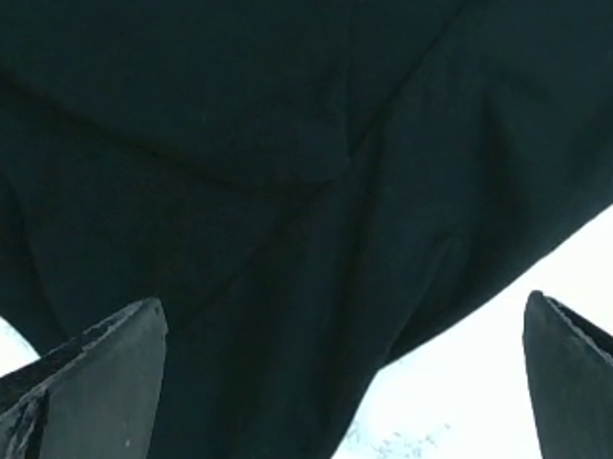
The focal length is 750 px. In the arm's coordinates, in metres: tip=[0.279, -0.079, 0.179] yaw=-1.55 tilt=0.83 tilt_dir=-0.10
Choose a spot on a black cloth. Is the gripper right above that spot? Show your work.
Black cloth: pixel (281, 50)
Where the gripper would land: (299, 248)
Offset right in the image ≈ -0.006 m
Offset up in the image ≈ 0.076 m
Image right, in the arm's axes = (cos(yaw), sin(yaw)) = (cos(-1.55), sin(-1.55)) = (0.021, -1.000)
Image up, in the arm's axes = (-sin(yaw), cos(yaw)) = (1.000, 0.021)
Move = offset right × image right + offset up × image up = -0.006 × (0.021, -1.000) + 0.076 × (1.000, 0.021) = (0.076, 0.008) m
Target = tip + move = (0.279, -0.079) + (0.076, 0.008) = (0.355, -0.071) m
Length of the move = √(0.076² + 0.008²) = 0.076 m
Lined up (within 0.02 m)? 0.076 ≥ 0.02, so no
